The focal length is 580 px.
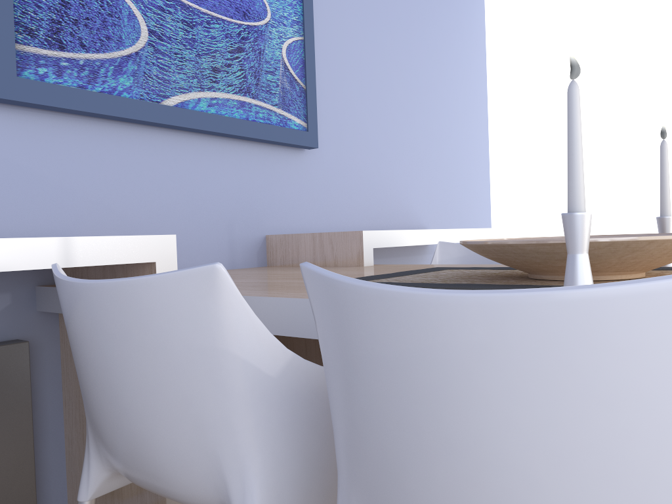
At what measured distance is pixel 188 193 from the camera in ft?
6.47

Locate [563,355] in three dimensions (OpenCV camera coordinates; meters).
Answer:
(0.17, 0.08, 0.44)

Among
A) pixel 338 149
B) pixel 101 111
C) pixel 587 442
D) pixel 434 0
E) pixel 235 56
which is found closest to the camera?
pixel 587 442

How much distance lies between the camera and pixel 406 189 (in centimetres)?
310

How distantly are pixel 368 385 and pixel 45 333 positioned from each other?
1.31m

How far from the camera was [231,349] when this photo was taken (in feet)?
2.54

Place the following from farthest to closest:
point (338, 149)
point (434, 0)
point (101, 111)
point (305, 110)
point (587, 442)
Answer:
point (434, 0) > point (338, 149) > point (305, 110) > point (101, 111) > point (587, 442)

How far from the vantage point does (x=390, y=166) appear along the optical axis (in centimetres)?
298

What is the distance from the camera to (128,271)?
140 centimetres

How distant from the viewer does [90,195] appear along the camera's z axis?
169 cm

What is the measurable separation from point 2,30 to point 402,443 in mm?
1454

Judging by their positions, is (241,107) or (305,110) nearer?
(241,107)

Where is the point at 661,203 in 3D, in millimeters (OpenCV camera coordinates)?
(797, -118, 1426)

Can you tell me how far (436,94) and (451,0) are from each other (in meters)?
0.66

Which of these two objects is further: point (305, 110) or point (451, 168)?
point (451, 168)

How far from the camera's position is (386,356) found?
543mm

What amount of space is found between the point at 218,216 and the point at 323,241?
1.26 feet

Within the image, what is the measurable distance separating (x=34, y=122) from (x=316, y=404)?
1195mm

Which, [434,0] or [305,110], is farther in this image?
[434,0]

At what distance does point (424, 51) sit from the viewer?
328 centimetres

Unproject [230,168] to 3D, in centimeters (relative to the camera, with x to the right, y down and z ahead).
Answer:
(-38, -30, 212)

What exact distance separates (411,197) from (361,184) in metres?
0.47

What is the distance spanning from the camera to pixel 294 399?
846mm
